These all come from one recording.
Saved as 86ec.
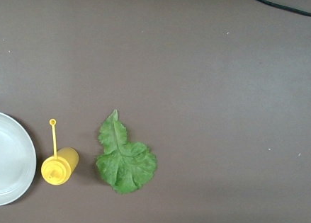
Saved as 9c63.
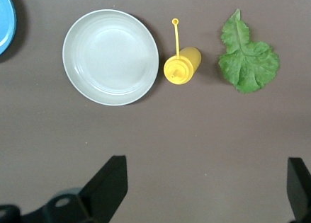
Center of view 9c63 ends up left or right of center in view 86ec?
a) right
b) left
b)
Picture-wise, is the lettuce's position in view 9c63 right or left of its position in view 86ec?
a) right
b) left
a)
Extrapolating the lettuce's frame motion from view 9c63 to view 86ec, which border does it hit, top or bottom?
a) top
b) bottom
b)
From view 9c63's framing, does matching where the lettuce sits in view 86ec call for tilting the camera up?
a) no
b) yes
b)
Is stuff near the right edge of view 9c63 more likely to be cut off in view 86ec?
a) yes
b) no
b)
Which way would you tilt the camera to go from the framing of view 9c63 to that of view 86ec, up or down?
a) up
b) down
a)
